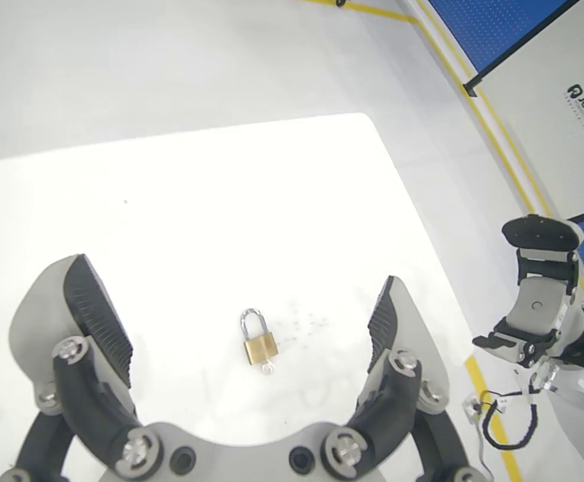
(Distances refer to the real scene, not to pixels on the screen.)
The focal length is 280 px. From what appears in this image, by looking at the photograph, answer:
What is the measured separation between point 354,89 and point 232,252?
6.094 feet

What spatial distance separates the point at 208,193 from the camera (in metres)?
0.433

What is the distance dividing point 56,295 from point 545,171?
126.62 inches

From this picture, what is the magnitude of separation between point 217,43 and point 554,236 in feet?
5.613

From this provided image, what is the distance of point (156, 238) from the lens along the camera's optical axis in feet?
1.219

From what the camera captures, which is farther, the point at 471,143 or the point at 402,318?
the point at 471,143

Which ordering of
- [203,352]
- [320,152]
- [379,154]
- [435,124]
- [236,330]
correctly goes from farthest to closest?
[435,124] → [379,154] → [320,152] → [236,330] → [203,352]

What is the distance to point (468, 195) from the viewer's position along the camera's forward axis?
2.209 m

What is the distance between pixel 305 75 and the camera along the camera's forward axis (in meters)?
1.741

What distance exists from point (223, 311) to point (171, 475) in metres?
0.349

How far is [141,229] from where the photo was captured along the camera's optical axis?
0.366m

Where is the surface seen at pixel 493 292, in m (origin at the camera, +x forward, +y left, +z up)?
(2.011, -1.343, -0.350)

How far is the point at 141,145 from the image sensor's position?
402 mm

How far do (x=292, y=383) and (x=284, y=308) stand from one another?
0.366 feet

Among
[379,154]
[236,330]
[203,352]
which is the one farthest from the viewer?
[379,154]

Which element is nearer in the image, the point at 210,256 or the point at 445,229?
the point at 210,256

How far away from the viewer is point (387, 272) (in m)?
0.573

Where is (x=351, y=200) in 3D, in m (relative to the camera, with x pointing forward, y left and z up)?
(0.582, -0.114, 0.077)

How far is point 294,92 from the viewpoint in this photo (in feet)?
5.424

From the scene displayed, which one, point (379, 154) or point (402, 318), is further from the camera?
point (379, 154)

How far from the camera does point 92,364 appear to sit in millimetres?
70

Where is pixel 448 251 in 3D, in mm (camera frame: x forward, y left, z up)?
(1904, -980, -67)

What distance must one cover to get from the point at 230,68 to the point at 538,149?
247.5 centimetres
